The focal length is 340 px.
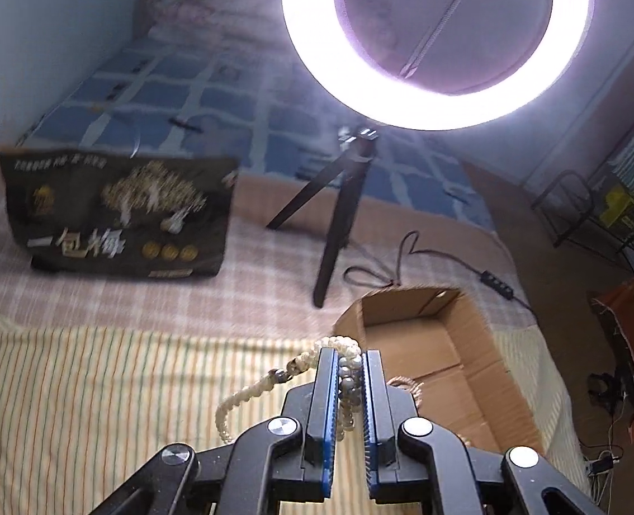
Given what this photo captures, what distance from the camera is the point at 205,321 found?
33.5 centimetres

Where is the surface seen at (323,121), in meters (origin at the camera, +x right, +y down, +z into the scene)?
(0.011, -0.314, 0.753)

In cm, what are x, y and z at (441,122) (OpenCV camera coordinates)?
(11.3, -12.6, 28.7)

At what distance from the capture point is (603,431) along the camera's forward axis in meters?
0.83

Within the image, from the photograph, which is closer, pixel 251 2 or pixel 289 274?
pixel 289 274

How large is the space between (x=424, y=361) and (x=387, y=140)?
1.960 feet

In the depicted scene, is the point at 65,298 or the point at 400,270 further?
the point at 400,270

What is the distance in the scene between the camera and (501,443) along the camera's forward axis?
0.33m

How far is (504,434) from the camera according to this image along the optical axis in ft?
1.08

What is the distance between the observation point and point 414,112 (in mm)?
276

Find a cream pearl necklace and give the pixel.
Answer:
(251, 390)

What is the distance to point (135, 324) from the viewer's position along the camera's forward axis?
0.30 meters

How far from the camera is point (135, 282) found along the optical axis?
332 millimetres

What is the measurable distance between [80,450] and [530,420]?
458 mm

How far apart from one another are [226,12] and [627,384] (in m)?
2.19

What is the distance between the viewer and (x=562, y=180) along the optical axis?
1747 millimetres

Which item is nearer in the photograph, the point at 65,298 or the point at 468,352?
the point at 65,298

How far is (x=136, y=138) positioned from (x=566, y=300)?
67.83 inches
